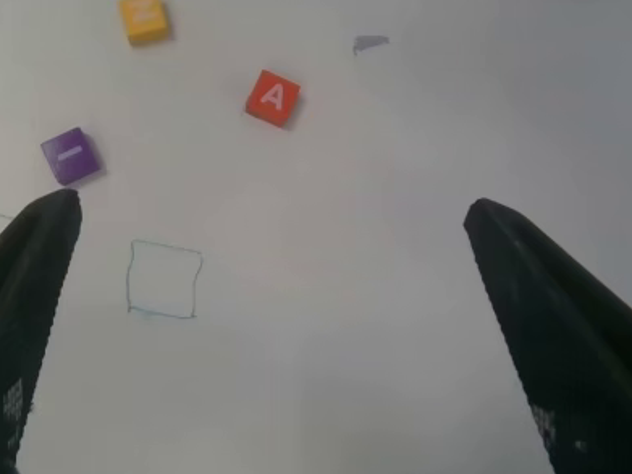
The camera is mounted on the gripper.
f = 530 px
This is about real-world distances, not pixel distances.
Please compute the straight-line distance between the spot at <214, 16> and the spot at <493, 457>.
37.6 cm
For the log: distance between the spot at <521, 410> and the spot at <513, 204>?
14.8 cm
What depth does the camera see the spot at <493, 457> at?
39.1 cm
